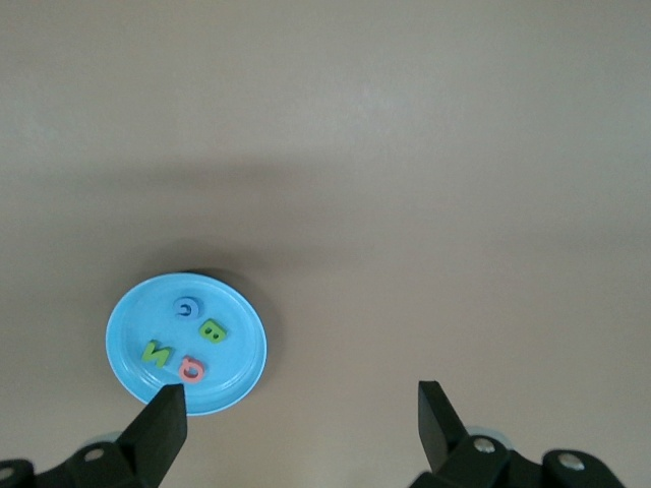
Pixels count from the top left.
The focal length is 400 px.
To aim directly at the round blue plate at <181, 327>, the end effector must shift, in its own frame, down.
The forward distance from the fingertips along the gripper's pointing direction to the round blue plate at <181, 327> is 337 millimeters.
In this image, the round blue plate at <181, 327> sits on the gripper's left.
